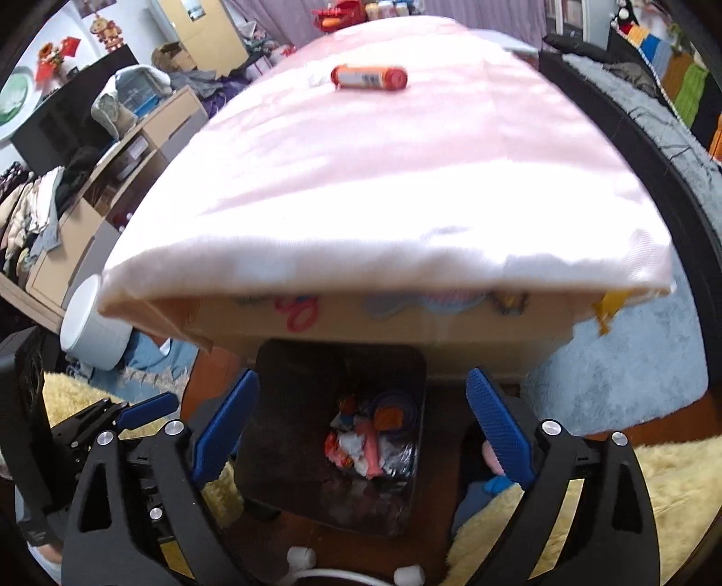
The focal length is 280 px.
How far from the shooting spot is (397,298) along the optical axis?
11.24 inches

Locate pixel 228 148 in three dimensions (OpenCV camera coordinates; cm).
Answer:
(-15.1, -17.0, 26.0)

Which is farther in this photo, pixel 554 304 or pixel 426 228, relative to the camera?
pixel 554 304

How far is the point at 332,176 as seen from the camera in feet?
0.542

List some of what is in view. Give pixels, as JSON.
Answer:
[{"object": "white cylinder", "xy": [90, 328]}]

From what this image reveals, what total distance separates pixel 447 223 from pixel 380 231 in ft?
0.109

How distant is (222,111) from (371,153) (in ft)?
1.385

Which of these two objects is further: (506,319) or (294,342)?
(294,342)

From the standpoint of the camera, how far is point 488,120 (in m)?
0.161

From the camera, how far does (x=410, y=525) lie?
0.342 m

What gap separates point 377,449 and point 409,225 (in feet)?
1.261

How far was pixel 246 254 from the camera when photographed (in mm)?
159

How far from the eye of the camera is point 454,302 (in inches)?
10.52

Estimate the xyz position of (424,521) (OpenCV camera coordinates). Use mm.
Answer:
(107, 373, 341)

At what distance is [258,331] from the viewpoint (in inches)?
12.58

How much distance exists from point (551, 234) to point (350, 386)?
1.359ft

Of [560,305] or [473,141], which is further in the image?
[560,305]

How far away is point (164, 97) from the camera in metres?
1.058
